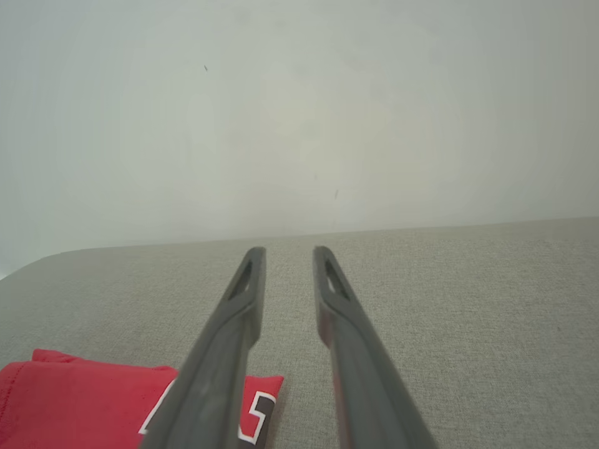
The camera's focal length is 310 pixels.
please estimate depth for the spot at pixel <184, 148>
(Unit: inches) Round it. 23
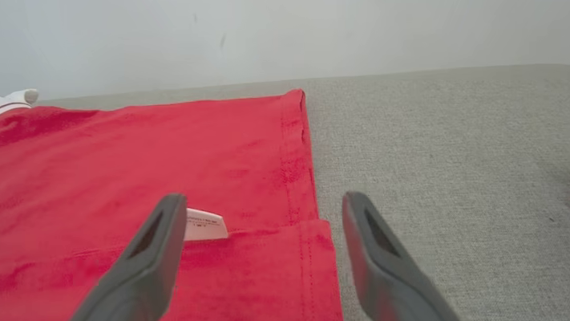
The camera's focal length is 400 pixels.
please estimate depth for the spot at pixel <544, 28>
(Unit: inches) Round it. 21
